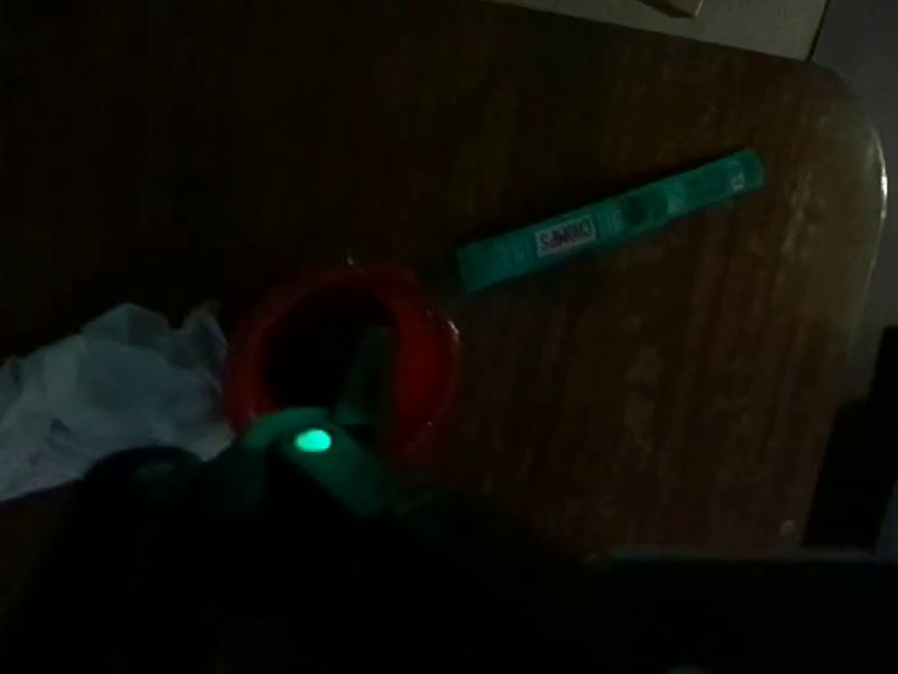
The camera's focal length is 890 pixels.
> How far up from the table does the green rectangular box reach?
0.016 m
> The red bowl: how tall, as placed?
0.041 m
